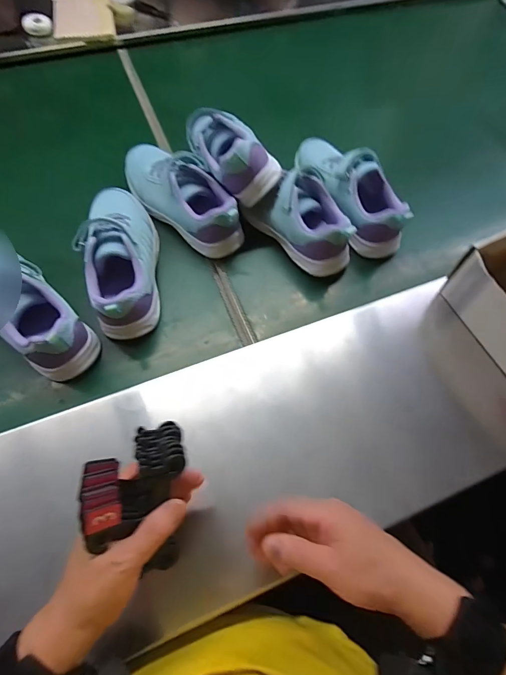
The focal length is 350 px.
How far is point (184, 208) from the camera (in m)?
0.489
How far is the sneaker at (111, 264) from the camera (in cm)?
48.0
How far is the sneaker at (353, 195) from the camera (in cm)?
54.0
